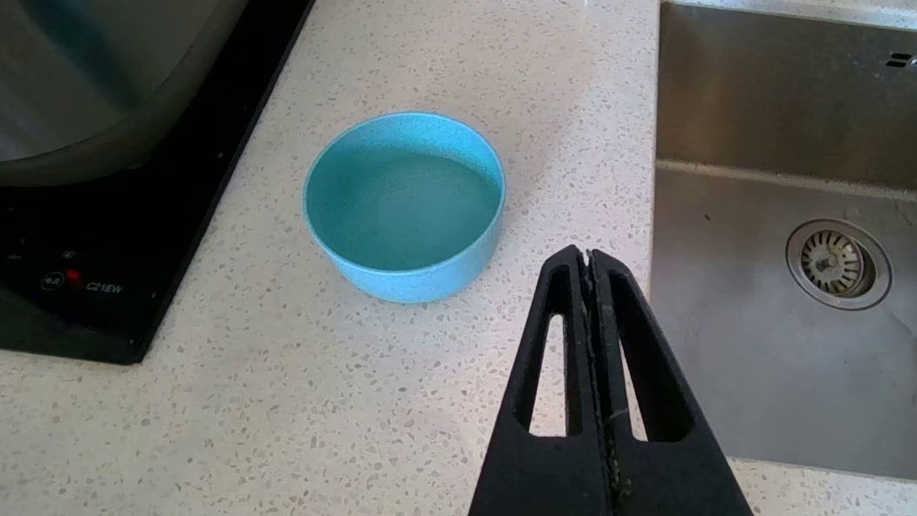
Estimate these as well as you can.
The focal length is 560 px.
- To pick up the teal-blue bowl, how wide is it across?
- 12.4 centimetres
